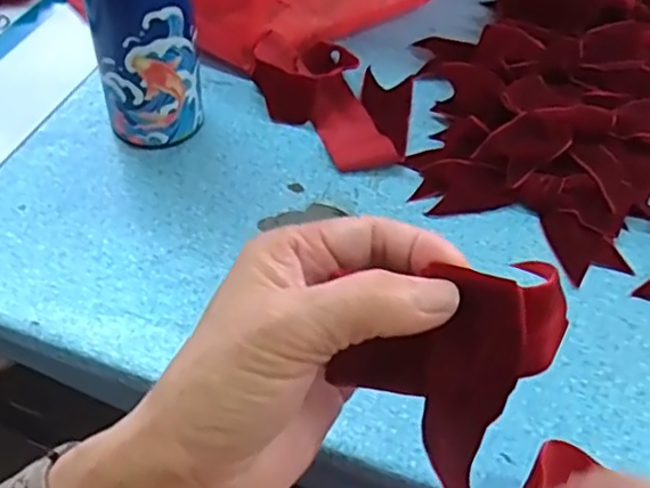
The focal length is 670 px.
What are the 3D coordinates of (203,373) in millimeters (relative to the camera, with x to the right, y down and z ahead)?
(-35, 38, 196)

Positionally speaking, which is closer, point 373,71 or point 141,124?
point 141,124

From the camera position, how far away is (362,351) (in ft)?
0.723

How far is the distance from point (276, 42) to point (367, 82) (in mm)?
76

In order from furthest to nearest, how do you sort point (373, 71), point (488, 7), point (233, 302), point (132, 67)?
1. point (488, 7)
2. point (373, 71)
3. point (132, 67)
4. point (233, 302)

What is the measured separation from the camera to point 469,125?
1.520 ft

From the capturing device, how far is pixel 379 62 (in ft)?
1.747

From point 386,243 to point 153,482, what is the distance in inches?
4.16

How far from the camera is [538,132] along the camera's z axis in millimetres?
441

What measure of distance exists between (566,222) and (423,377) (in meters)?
0.254

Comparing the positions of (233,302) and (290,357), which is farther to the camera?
(233,302)

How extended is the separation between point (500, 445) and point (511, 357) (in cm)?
14.9

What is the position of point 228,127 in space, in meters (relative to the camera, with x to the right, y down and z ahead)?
(-0.068, -0.082, 0.475)

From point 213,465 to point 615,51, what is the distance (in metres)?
0.413

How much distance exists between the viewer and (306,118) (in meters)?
0.487

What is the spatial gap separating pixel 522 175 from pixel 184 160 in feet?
0.736

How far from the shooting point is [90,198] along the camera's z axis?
427mm

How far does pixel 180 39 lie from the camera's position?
1.330ft

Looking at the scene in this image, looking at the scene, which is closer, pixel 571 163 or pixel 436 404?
pixel 436 404

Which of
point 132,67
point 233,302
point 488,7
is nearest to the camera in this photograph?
point 233,302

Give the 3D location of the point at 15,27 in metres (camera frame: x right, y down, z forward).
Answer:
(-0.245, -0.171, 0.534)

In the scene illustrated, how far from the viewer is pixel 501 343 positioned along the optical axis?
0.211 metres

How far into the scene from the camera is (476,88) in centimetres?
47.0
